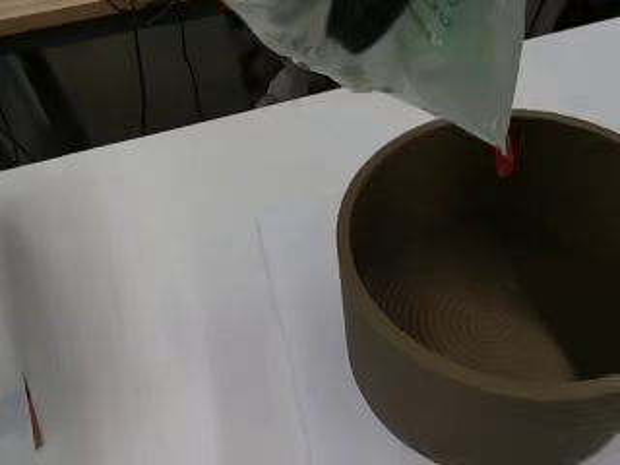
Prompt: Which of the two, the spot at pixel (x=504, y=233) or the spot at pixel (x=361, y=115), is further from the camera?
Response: The spot at pixel (x=361, y=115), I'd say.

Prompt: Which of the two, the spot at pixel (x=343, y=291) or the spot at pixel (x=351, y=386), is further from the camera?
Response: The spot at pixel (x=351, y=386), I'd say.

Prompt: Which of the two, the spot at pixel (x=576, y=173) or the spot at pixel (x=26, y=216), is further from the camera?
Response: The spot at pixel (x=26, y=216), I'd say.

